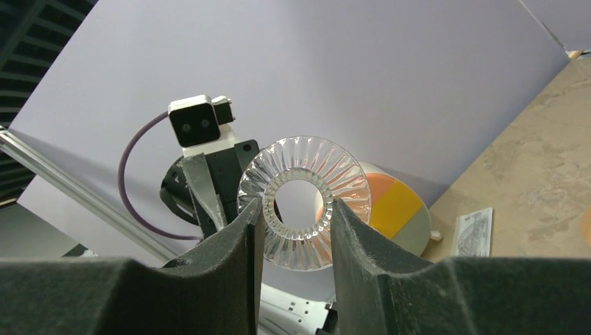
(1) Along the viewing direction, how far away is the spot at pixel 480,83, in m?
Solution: Looking through the camera, the spot at pixel 480,83 is about 0.744 meters away.
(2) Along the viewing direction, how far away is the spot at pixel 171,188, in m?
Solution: Looking through the camera, the spot at pixel 171,188 is about 0.353 meters away.
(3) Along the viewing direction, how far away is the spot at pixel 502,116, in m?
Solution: Looking through the camera, the spot at pixel 502,116 is about 0.763 meters away.
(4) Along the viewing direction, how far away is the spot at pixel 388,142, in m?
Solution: Looking through the camera, the spot at pixel 388,142 is about 0.770 meters away.
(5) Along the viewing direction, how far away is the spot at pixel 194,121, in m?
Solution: Looking through the camera, the spot at pixel 194,121 is about 0.291 meters away.
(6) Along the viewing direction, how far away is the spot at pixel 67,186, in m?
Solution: Looking through the camera, the spot at pixel 67,186 is about 0.741 meters away.
